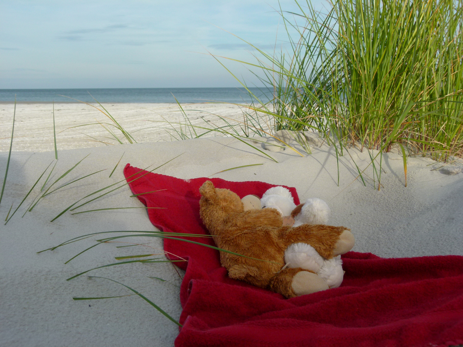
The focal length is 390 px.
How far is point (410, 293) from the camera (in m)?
0.549
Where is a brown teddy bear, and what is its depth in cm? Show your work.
Location: (266, 243)
Edges: (199, 213), (326, 282)
Size in the image = √((326 − 199)² + (282 − 213)²) = 145 px
Real size ≈ 24.1 cm
Depth = focal length × real size ÷ size in the image = 390 × 24.1 ÷ 145 = 64.8 cm
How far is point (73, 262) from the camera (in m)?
0.598
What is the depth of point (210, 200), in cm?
72.5
